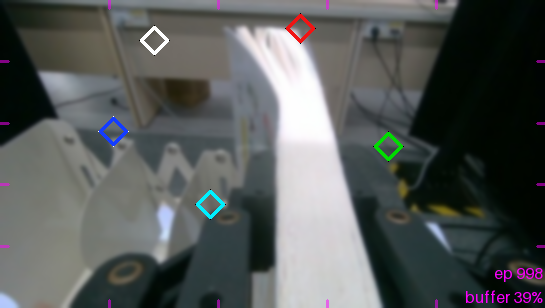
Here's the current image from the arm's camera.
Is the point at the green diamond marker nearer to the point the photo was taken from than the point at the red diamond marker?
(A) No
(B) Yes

(A) No

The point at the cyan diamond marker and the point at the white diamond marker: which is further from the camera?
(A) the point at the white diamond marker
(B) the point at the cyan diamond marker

(A) the point at the white diamond marker

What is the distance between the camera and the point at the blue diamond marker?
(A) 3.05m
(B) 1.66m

(B) 1.66m

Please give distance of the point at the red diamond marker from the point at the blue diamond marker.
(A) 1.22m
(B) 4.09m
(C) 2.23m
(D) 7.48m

(A) 1.22m

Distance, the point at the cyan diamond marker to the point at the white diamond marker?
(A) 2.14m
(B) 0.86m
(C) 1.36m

(C) 1.36m

